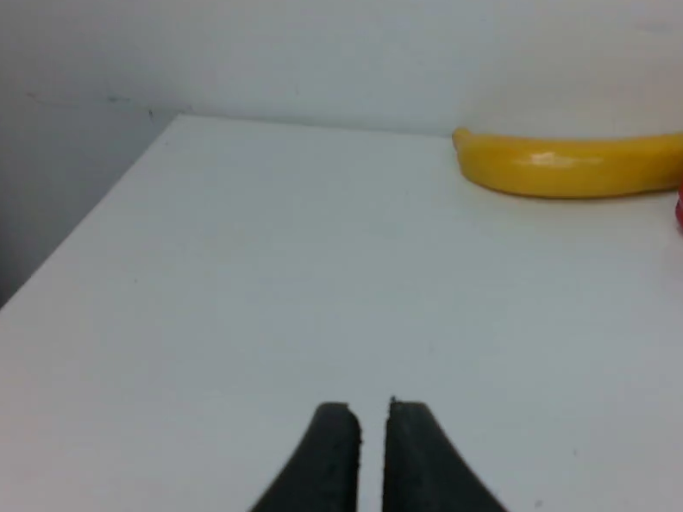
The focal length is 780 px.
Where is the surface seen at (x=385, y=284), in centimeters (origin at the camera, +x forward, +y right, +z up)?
(41.6, 2.4, -1.6)

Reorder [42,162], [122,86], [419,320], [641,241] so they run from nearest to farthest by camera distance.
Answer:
[419,320]
[641,241]
[122,86]
[42,162]

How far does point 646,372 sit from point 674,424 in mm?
31

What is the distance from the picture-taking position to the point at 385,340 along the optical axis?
0.382 m

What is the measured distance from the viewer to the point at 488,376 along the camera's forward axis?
36.1 centimetres

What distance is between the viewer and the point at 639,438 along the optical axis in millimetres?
330

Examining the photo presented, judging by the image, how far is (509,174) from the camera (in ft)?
1.531

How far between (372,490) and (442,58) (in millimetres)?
298

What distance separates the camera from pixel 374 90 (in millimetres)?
529

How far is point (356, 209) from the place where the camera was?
0.473 metres

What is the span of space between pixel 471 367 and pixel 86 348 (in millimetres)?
187

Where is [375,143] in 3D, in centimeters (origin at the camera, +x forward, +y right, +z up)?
(53.6, 2.3, 7.7)

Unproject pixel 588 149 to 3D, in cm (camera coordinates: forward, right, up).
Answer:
(45.7, 14.5, 6.3)

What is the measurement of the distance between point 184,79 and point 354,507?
1.661 ft

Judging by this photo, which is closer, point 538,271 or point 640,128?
point 538,271

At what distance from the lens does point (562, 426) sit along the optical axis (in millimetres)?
336

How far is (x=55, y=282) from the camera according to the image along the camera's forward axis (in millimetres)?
426

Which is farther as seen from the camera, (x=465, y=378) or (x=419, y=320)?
(x=419, y=320)

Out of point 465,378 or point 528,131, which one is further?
point 528,131

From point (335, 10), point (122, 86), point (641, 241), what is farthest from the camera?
point (122, 86)

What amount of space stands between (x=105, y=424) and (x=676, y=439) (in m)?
0.247

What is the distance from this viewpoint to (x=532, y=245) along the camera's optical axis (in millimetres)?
440

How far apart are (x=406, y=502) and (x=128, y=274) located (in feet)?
1.183
